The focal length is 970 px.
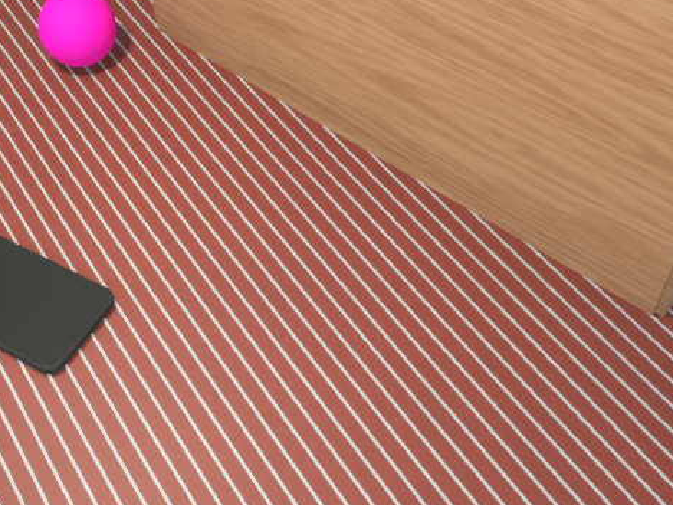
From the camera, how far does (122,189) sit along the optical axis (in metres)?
0.670

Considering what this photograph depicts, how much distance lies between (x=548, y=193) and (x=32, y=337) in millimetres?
326

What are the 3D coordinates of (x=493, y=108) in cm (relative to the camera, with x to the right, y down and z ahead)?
(9.1, -8.4, 57.5)

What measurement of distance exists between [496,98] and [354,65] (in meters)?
0.110

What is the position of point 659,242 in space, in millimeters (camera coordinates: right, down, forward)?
(178, -6, 556)

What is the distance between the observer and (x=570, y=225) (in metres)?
0.596

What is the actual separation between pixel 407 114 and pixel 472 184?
0.062 meters

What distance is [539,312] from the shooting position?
0.602 metres

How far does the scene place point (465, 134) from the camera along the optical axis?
60.7cm

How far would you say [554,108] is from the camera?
543 millimetres

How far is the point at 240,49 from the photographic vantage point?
0.714m

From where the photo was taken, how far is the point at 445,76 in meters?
0.585

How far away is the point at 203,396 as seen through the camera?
568 millimetres

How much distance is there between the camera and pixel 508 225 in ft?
2.087

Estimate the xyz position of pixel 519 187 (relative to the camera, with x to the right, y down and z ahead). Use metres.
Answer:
(0.112, -0.040, 0.605)
